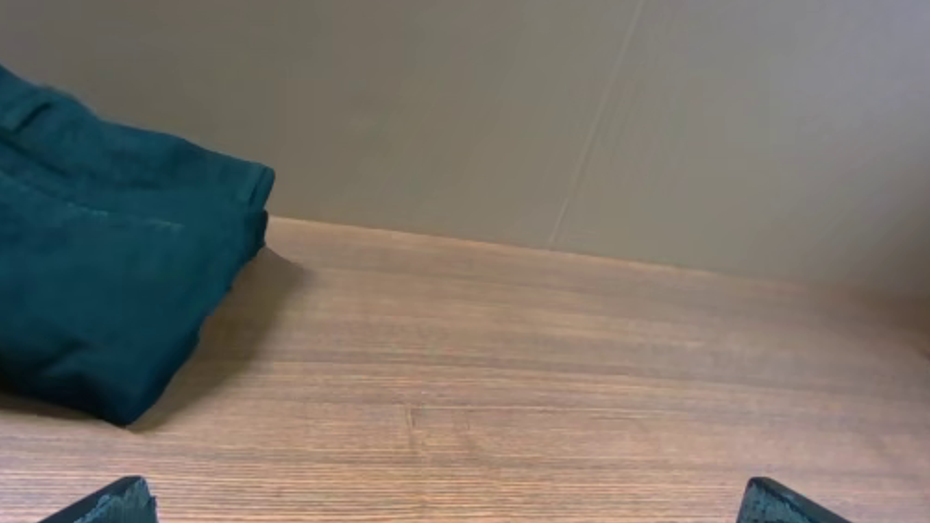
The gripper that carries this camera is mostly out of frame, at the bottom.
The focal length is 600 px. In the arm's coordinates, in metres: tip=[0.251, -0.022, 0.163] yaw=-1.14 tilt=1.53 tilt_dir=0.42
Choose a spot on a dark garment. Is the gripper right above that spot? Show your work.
Dark garment: pixel (63, 230)
Spot straight below the gripper: below the picture
Offset right in the picture ≈ -0.212 m
Offset up in the picture ≈ 0.258 m
Picture right, in the arm's axes = (cos(yaw), sin(yaw)) = (cos(-1.14), sin(-1.14)) = (0.418, -0.909)
Picture up, in the arm's axes = (-sin(yaw), cos(yaw)) = (0.909, 0.418)
Move = offset right · picture right + offset up · picture up = -0.212 · (0.418, -0.909) + 0.258 · (0.909, 0.418) = (0.146, 0.301) m
Goal = tip + move = (0.251, -0.022) + (0.146, 0.301) = (0.397, 0.279) m
Distance to move = √(0.146² + 0.301²) = 0.335 m
Lined up (within 0.02 m)? 0.335 ≥ 0.02, so no
